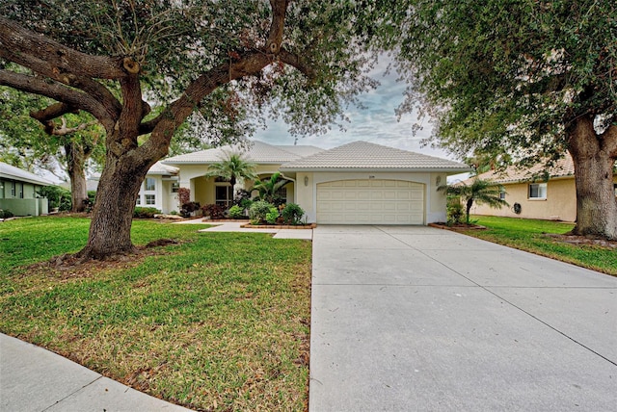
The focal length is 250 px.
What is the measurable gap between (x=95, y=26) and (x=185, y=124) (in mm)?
3360

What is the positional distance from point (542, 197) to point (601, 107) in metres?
10.7

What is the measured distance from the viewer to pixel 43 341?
2318 millimetres

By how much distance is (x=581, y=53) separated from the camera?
480cm

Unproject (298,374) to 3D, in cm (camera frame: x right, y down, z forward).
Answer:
(-8, 131, 193)

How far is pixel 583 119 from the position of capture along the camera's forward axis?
7527mm

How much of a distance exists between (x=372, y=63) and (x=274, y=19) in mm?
3033

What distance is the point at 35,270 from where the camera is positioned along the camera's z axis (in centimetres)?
445

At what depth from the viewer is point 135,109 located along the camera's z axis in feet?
17.1

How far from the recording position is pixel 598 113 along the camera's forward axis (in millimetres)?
7168

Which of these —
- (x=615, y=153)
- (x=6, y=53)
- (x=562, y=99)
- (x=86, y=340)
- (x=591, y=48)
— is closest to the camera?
(x=86, y=340)

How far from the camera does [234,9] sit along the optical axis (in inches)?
182

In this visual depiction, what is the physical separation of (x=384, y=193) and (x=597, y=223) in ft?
22.2

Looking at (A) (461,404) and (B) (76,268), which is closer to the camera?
(A) (461,404)

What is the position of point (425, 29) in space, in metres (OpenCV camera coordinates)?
(2.63, -3.97, 5.61)

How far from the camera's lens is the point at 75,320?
2709 millimetres

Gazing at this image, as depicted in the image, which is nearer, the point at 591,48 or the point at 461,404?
the point at 461,404

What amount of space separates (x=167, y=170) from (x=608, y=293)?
64.2ft

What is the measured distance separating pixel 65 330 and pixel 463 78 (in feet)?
29.6

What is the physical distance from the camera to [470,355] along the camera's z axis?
2.18m

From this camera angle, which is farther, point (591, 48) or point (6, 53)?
point (591, 48)

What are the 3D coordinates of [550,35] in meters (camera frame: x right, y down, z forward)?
(4.45, -3.14, 4.59)

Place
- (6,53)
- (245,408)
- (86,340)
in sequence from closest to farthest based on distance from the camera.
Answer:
1. (245,408)
2. (86,340)
3. (6,53)
